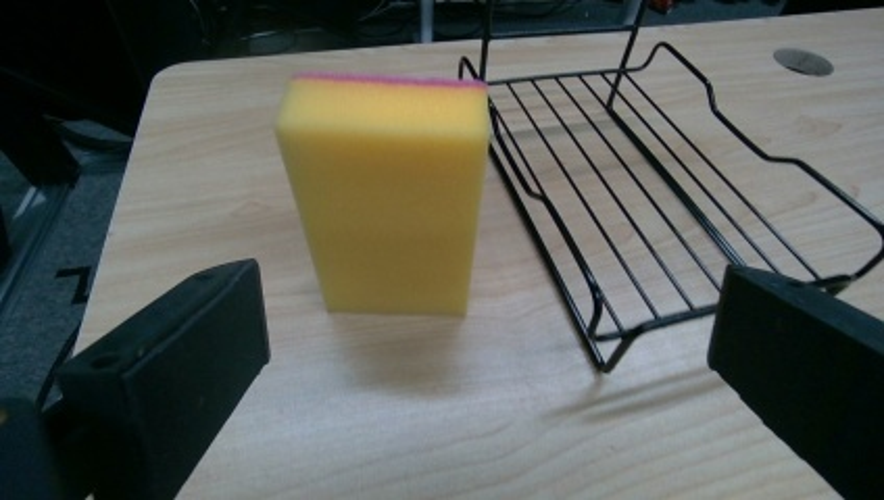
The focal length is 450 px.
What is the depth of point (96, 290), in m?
0.22
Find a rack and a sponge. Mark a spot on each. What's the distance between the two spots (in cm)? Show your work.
Rack: pixel (649, 211), depth: about 27.8 cm
Sponge: pixel (382, 138), depth: about 14.4 cm
Offset across the image: about 14.8 cm
Depth offset = 27.8 - 14.4 = 13.4 cm
Distance = sqrt(offset across the image^2 + depth offset^2) = sqrt(14.8^2 + 13.4^2) = 20.0 cm
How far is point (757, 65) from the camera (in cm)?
40.5
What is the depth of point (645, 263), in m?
0.25
